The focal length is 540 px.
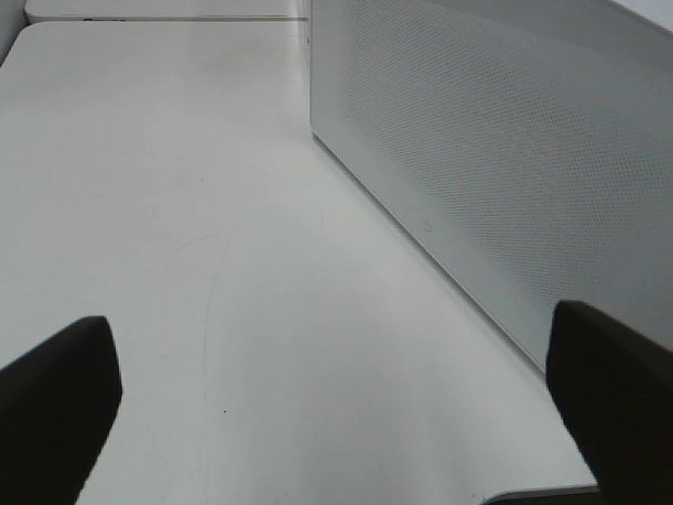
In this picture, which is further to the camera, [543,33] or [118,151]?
[118,151]

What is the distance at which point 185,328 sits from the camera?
0.406 m

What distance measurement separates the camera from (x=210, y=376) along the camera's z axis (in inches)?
15.12

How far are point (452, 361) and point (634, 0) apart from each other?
0.253 meters

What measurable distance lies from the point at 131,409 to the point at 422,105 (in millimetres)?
284

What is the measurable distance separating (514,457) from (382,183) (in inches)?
9.06

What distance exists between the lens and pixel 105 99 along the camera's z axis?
567 millimetres

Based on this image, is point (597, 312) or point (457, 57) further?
point (457, 57)

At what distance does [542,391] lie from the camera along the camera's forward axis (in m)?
0.385

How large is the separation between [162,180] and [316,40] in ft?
0.616

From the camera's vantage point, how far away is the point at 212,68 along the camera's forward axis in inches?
23.94

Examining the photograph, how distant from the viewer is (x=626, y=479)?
98 millimetres

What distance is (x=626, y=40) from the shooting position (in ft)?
0.768

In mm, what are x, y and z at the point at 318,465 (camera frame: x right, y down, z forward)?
(-11, 133, 351)

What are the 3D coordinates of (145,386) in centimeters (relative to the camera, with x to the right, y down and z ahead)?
(-13.0, 9.1, 37.8)

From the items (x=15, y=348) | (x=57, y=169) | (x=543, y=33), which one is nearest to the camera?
(x=543, y=33)

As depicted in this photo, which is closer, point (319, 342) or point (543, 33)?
point (543, 33)

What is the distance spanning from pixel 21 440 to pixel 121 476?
0.946 feet

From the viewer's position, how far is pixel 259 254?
0.450 m

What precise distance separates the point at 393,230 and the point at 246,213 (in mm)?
130

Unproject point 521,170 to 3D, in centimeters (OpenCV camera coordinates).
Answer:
(10.9, -4.9, 32.0)

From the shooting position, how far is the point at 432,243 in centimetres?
44.4

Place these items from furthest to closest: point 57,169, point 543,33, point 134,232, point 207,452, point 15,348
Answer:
1. point 57,169
2. point 134,232
3. point 15,348
4. point 207,452
5. point 543,33
